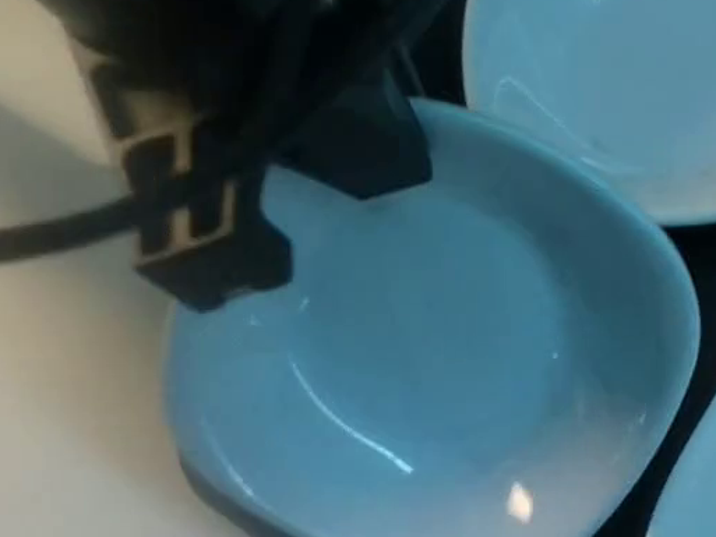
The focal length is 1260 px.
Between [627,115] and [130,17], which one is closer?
[130,17]

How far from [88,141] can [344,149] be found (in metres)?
0.187

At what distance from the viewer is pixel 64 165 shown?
458mm

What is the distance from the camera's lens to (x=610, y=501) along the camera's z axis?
332 millimetres

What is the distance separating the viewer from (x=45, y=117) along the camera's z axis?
46.8 cm

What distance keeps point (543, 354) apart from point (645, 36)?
12.2 centimetres

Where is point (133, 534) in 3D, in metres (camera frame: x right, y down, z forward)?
(-0.069, 0.082, 0.397)

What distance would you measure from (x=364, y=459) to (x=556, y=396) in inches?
2.19

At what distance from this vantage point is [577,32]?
40.9 centimetres

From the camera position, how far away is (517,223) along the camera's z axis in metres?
0.333

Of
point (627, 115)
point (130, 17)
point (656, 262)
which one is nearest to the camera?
point (130, 17)

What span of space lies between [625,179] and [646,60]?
4.3 cm

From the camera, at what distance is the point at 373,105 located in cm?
28.8

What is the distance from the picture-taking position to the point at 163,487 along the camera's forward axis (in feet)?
1.312

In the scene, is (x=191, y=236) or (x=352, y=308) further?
(x=352, y=308)

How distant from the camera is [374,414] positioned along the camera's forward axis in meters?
0.350

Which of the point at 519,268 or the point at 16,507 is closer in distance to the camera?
the point at 519,268

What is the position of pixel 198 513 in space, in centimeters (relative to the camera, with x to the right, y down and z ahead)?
(-4.8, 7.5, 39.2)

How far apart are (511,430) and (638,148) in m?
0.103

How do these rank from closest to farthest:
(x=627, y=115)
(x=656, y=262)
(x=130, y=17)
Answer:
(x=130, y=17)
(x=656, y=262)
(x=627, y=115)

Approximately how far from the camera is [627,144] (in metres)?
0.390

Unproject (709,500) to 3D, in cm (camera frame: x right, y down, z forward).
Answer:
(9.6, 6.3, 34.1)

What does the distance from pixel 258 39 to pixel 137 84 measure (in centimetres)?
2.5
